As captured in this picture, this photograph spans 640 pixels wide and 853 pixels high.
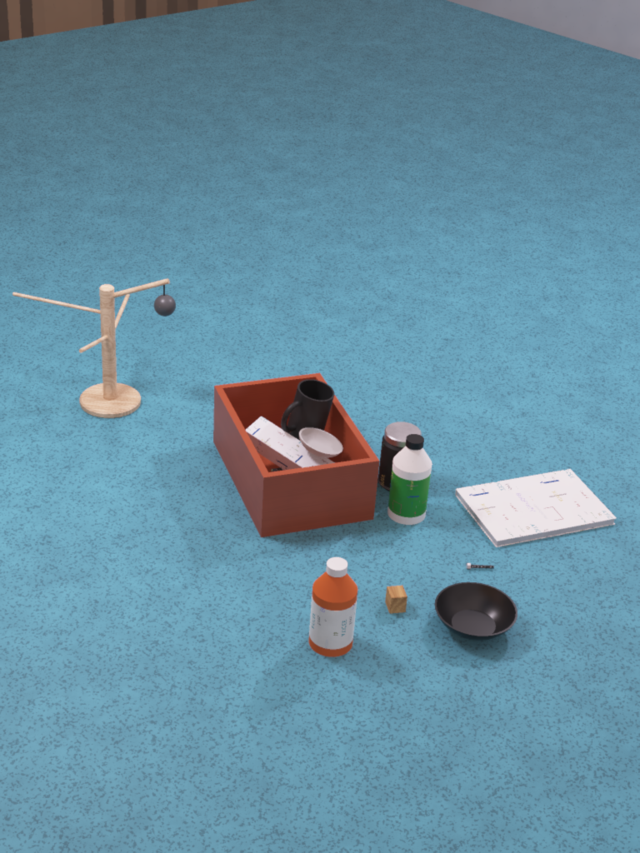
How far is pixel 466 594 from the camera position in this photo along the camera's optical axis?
6.593 ft

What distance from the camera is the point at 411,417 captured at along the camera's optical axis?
248.7 centimetres

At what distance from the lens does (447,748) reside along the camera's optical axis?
175.8 centimetres

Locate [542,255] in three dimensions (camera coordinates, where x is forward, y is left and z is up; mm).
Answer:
(3176, -548, 421)

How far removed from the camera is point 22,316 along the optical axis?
274.3 centimetres

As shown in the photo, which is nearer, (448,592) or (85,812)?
(85,812)

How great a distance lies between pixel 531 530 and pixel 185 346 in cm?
87.7

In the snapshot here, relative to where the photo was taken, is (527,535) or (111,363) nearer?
(527,535)

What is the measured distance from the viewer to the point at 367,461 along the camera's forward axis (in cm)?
213.0

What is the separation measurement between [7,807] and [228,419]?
821 mm

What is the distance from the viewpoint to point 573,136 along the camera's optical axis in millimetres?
3949

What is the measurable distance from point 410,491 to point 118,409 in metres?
0.609

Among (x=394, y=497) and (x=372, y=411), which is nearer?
(x=394, y=497)

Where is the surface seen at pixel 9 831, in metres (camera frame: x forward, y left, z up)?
(1.595, 0.383, -0.500)

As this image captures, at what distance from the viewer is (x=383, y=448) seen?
2.235 meters

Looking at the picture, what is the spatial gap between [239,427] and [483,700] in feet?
2.110

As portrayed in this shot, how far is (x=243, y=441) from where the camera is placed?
2.162m
